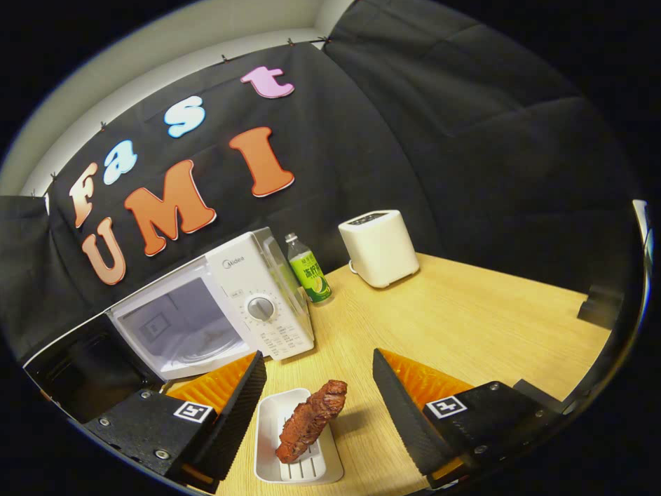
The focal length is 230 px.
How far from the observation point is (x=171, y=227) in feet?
2.326

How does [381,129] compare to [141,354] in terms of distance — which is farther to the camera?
[381,129]

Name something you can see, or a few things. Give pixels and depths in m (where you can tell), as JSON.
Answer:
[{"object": "small white tray", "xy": [301, 470]}, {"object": "green-labelled bottle", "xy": [308, 269], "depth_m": 0.532}, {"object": "white toaster", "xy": [378, 248], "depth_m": 0.456}, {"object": "white microwave", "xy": [228, 299], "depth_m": 0.315}, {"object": "wooden table", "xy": [460, 313], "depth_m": 0.299}]

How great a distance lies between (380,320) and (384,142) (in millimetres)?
782

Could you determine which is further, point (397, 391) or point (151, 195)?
point (151, 195)

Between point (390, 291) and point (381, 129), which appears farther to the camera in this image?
point (381, 129)

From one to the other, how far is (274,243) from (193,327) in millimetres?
423

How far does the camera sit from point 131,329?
1.089 ft

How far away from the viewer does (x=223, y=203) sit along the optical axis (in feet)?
2.430

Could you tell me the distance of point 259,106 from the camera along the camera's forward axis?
710 millimetres

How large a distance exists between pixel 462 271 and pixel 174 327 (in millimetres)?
784

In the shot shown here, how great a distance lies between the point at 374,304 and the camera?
44.6 centimetres

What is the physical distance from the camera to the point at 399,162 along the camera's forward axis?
83.0 cm

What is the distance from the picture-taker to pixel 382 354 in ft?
0.432

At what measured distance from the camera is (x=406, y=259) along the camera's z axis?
1.531 ft

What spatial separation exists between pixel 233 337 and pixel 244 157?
2.258ft

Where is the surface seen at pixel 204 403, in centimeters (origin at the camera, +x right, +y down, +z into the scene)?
(-5.8, 8.3, 6.9)

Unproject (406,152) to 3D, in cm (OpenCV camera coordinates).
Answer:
(31.8, -44.6, 81.7)
